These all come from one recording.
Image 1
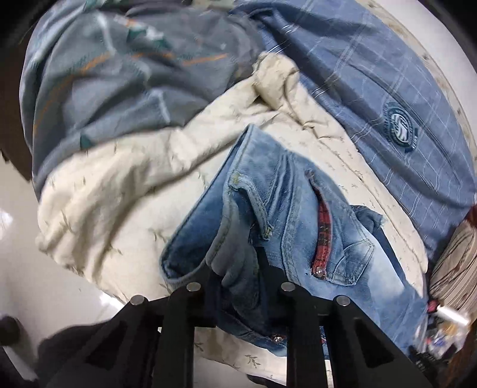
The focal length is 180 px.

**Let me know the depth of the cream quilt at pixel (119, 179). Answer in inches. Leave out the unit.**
4.5

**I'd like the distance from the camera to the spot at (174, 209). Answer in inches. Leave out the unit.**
6.7

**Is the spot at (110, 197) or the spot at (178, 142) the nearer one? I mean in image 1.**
spot at (110, 197)

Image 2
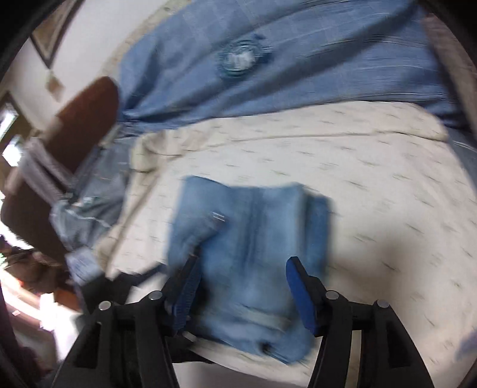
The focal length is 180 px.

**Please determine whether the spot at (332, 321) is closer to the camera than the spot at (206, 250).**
yes

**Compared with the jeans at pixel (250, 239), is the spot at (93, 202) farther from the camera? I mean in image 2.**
yes

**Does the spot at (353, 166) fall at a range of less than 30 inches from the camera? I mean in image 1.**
yes

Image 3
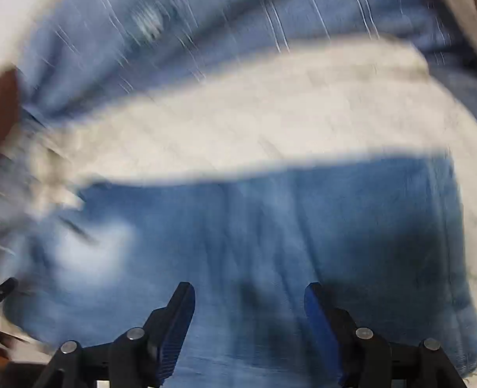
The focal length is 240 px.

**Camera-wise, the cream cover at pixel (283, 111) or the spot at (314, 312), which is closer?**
spot at (314, 312)

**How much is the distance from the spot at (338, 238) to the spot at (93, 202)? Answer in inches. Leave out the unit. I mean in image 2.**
23.8

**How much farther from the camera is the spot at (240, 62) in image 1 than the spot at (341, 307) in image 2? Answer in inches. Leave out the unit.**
6.8

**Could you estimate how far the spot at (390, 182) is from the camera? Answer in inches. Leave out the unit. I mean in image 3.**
6.0

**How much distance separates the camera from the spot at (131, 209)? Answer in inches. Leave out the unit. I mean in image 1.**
6.0

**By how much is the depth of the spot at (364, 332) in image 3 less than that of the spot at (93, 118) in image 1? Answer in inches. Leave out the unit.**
1.9

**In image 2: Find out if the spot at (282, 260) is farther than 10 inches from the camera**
no

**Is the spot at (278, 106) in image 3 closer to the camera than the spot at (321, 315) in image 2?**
no

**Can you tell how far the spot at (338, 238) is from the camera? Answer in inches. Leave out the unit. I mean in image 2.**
7.5

